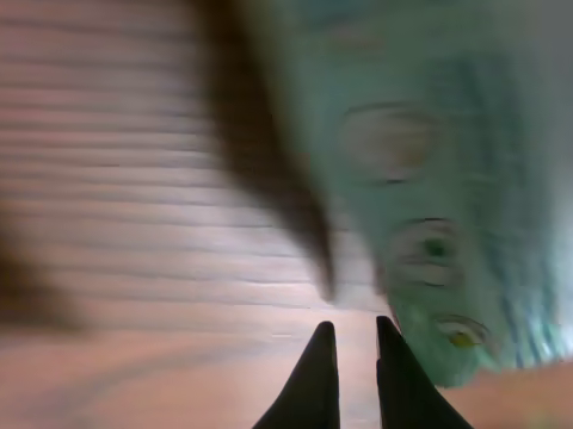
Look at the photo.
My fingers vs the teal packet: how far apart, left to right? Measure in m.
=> Right by 0.032 m.
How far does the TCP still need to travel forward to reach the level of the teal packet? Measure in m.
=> Approx. 0.006 m.
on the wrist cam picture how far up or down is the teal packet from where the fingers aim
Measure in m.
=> Up by 0.054 m.
